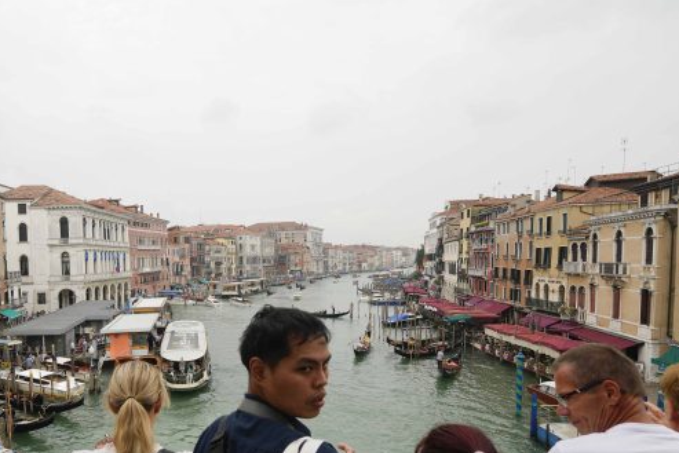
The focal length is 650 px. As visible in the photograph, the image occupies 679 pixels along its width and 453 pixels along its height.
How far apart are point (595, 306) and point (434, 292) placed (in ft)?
123

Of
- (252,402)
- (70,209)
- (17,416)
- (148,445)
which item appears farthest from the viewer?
(70,209)

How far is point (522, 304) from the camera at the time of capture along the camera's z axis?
38282 millimetres

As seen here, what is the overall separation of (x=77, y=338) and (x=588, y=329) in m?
24.4

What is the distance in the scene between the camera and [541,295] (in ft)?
118

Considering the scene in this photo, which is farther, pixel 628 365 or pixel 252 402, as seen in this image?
pixel 628 365

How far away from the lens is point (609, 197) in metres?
32.7

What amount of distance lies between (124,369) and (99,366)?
27.1 metres

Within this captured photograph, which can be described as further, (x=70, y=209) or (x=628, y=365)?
(x=70, y=209)

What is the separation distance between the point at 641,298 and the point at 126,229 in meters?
39.7

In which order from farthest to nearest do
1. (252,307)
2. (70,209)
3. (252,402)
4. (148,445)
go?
(252,307), (70,209), (148,445), (252,402)

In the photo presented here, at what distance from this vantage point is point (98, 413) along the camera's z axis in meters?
20.6

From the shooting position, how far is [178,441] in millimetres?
17762

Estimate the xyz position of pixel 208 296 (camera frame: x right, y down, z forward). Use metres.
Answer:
(-15.18, 8.13, 72.17)

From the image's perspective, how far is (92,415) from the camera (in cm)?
2038

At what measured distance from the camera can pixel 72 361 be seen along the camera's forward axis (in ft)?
80.8

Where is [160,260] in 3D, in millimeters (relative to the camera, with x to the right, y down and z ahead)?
(-18325, 3544, 63492)

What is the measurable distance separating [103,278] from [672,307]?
36359 mm

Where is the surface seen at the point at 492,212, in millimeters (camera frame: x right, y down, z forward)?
(10325, -697, 49488)

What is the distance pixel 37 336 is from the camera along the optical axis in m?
27.9

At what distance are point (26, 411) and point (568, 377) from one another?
2150 cm

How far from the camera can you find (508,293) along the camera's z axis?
1603 inches

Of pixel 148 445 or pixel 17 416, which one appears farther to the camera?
pixel 17 416
